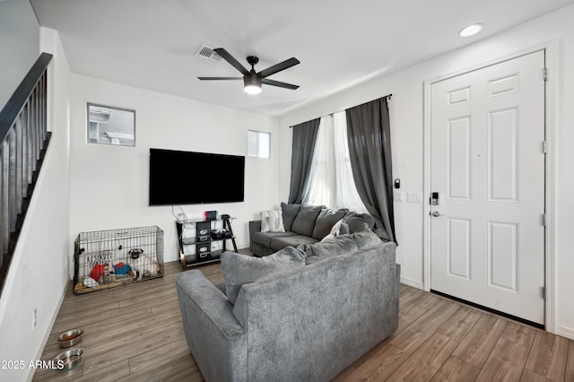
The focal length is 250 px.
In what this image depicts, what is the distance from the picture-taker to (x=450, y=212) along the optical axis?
276 cm

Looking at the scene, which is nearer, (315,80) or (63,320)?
(63,320)

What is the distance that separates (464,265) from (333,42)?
9.00 ft

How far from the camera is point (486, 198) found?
2.50m

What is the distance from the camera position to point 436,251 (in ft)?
9.45

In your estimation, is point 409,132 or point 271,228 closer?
point 409,132

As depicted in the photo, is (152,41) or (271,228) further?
(271,228)

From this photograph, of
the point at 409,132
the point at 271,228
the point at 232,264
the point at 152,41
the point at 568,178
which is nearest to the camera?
the point at 232,264

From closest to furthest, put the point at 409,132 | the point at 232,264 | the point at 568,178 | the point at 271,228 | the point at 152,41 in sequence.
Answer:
the point at 232,264
the point at 568,178
the point at 152,41
the point at 409,132
the point at 271,228

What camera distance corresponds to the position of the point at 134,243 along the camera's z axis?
145 inches

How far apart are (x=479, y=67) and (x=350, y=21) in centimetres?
144

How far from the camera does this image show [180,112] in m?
4.11

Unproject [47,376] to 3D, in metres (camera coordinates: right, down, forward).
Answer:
(-1.59, 1.23, 1.64)

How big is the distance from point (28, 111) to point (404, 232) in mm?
3713

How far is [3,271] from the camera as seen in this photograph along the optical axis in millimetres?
1244

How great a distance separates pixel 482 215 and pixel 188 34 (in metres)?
3.45

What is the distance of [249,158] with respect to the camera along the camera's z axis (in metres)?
4.94

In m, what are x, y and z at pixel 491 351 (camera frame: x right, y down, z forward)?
(1.57, 1.23, 1.90)

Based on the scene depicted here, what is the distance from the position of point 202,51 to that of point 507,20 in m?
2.92

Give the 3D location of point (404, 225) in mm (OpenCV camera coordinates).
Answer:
(1493, 440, 3158)

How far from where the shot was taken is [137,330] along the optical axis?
217 cm

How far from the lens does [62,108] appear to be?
2.66m

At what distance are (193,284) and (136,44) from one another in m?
2.54
